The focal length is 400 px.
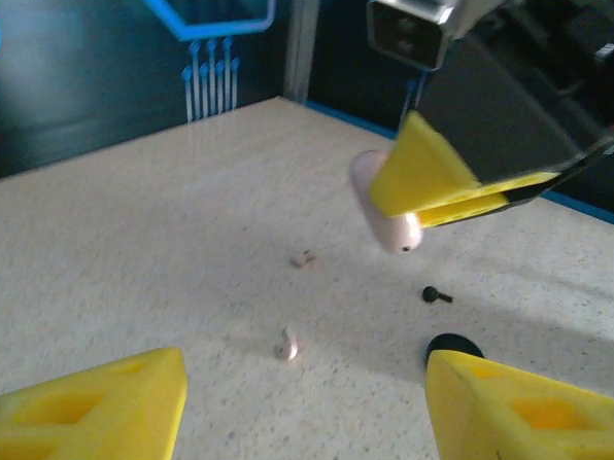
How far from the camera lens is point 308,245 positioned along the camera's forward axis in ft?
1.531

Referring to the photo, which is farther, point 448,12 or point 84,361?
point 84,361

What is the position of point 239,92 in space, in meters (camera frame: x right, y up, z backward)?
(-0.132, 0.270, -0.777)

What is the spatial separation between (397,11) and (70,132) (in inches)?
20.26

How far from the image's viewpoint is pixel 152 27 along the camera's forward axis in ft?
1.894

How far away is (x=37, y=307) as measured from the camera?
35.0cm

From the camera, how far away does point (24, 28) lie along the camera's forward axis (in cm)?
45.2

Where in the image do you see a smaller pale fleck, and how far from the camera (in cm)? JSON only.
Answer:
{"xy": [302, 257], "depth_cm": 43.7}

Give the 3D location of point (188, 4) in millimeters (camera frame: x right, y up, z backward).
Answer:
(-184, 349, -607)

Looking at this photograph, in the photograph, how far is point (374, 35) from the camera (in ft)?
0.703

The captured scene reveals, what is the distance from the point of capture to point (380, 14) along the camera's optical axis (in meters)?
0.198

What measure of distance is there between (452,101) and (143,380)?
0.416 ft

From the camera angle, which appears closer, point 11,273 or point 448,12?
point 448,12

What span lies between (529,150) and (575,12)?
51mm

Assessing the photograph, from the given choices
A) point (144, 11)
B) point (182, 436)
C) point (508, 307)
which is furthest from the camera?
point (144, 11)

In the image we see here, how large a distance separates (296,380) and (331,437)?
52 millimetres

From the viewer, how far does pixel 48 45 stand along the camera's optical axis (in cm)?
47.9

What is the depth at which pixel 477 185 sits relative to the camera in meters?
0.136
